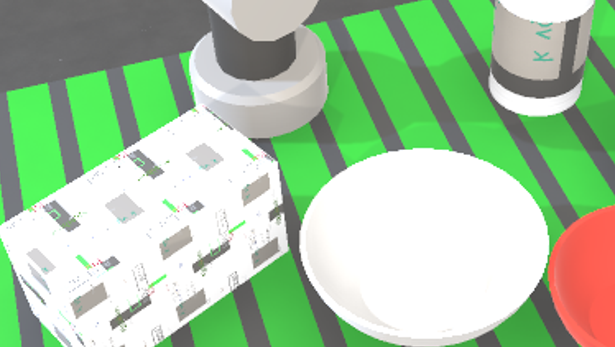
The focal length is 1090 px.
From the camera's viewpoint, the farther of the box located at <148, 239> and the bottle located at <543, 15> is the bottle.
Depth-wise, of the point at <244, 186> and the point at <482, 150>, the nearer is the point at <244, 186>.
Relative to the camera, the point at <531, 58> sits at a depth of 65 centimeters.
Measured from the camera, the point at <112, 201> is 55 centimeters away.
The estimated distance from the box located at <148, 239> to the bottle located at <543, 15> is 26 centimeters.
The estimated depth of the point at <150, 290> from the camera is 55 centimeters.
